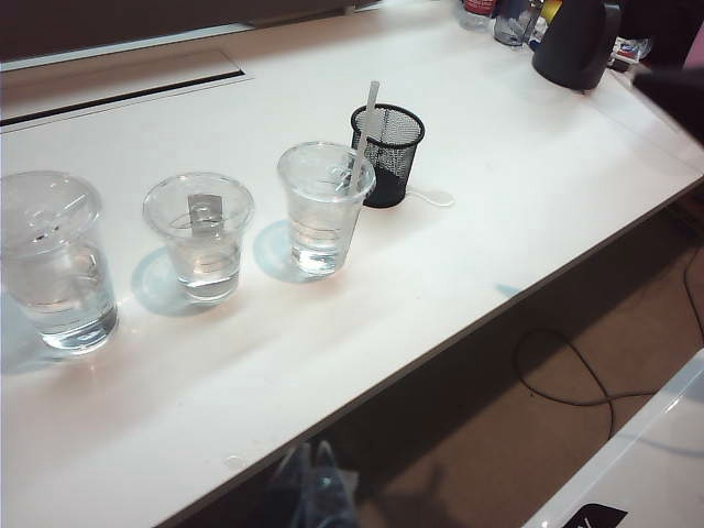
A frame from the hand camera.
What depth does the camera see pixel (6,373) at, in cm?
43.6
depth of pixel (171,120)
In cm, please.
71.8
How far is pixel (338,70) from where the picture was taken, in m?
0.885
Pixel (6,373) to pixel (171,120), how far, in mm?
415
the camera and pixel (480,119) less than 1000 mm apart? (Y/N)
Y
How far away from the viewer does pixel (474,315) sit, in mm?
556
